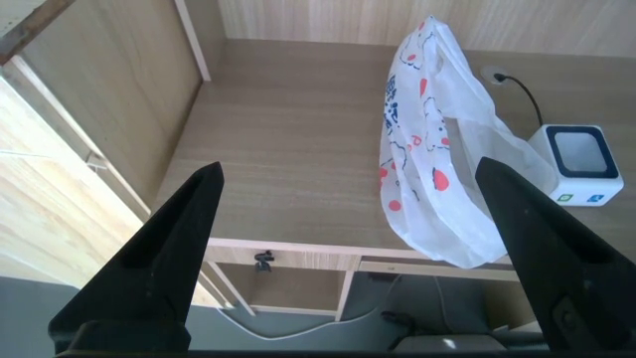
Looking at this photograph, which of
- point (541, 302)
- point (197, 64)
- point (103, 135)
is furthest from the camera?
point (197, 64)

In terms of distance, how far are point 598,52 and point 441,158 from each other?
1.854 feet

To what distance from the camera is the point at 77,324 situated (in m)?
0.068

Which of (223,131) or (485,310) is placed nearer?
(223,131)

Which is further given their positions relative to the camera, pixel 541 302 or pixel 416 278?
pixel 416 278

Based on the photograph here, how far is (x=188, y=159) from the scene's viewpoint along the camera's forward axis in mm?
510

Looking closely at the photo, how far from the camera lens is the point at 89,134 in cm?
36.9

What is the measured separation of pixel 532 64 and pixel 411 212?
479 millimetres

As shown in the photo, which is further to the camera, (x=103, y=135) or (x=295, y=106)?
(x=295, y=106)

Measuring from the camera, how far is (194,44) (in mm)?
548

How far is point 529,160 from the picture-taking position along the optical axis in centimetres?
45.6

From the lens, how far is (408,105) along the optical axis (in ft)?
1.432

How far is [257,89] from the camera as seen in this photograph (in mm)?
601

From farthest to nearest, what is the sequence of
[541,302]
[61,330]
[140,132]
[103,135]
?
1. [140,132]
2. [103,135]
3. [541,302]
4. [61,330]

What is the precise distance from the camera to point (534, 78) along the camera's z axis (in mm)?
627

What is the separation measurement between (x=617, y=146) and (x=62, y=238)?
974 millimetres

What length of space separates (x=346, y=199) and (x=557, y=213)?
15.12 inches

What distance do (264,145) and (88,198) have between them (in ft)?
0.835

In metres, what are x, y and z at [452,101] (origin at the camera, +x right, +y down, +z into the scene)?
(0.218, -0.135, 0.526)

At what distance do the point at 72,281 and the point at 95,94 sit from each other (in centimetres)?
77.4

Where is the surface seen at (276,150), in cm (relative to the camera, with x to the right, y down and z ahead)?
(-6.1, -5.6, 52.2)

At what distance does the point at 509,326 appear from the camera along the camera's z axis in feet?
2.962

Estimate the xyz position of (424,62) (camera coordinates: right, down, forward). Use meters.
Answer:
(0.142, -0.162, 0.428)
